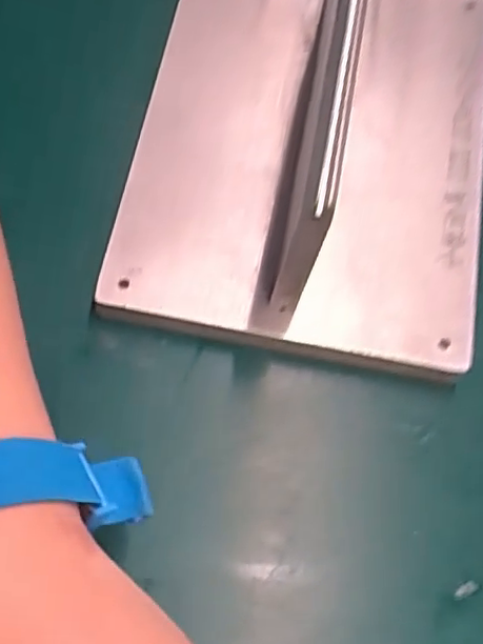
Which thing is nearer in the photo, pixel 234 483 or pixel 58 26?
pixel 234 483

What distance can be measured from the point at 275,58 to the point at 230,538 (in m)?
0.21

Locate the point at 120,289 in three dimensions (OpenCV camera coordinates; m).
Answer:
(-0.047, -0.010, 0.256)

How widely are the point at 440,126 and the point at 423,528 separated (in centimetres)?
17.0

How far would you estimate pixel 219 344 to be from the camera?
0.26 meters

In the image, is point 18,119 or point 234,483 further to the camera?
point 18,119

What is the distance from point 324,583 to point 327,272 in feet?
0.38

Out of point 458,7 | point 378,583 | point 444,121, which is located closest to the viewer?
point 378,583

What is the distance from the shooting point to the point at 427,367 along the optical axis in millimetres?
258

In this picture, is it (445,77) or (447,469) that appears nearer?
(447,469)

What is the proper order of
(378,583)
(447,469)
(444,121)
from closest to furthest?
(378,583) < (447,469) < (444,121)

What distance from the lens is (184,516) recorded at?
22.8cm

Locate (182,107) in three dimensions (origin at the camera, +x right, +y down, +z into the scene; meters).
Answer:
(-0.030, -0.093, 0.334)

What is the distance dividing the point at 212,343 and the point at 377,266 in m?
0.07

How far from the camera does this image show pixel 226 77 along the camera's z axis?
1.088 ft

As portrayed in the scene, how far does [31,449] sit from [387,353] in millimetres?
141

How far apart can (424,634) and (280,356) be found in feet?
0.36

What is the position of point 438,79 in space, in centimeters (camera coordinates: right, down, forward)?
(7.9, -9.6, 33.3)

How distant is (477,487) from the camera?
245mm

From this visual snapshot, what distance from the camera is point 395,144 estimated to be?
12.45 inches

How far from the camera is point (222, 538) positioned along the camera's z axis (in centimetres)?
22.5

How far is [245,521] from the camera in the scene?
0.749 ft

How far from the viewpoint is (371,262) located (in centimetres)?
27.7
